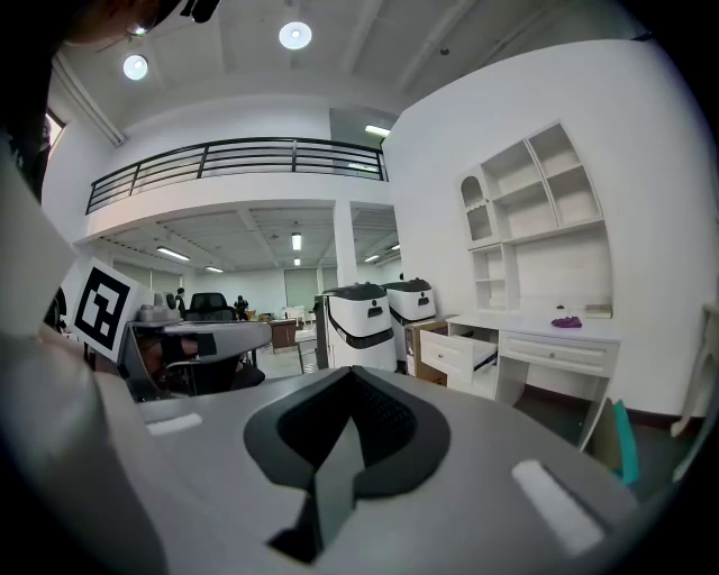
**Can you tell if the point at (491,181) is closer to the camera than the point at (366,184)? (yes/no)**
yes

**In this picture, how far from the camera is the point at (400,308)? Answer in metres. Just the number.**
1.67

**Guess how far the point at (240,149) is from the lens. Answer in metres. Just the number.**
1.85

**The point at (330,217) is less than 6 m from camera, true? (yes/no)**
yes

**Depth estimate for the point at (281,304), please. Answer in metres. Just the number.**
5.54

